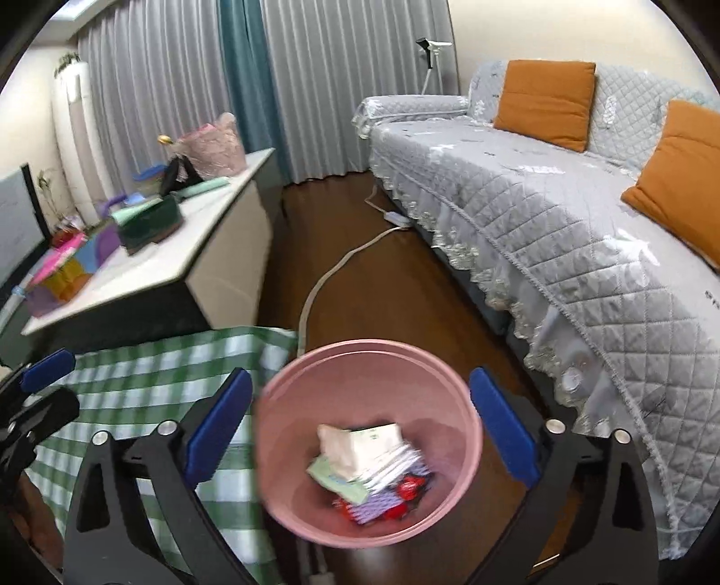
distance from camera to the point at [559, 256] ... 32.8 cm
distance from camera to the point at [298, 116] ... 168.1 cm
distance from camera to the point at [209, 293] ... 37.2 cm
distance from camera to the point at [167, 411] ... 24.8 cm
